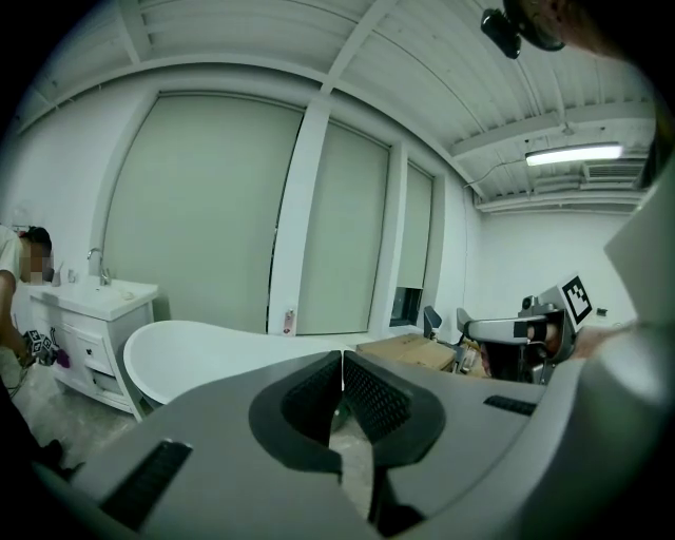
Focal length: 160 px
Taking point (x=294, y=138) as the closer one, how much farther is point (x=408, y=162) in feet?
roughly 1.7 ft
Which object has the greater depth, point (x=413, y=130) or point (x=469, y=348)?
point (x=413, y=130)
Depth of point (x=459, y=168) minus depth of point (x=258, y=327) in feet?
roughly 1.4 ft
I want to know how far point (x=432, y=153) is from the camera. [feet]
roughly 5.1 ft
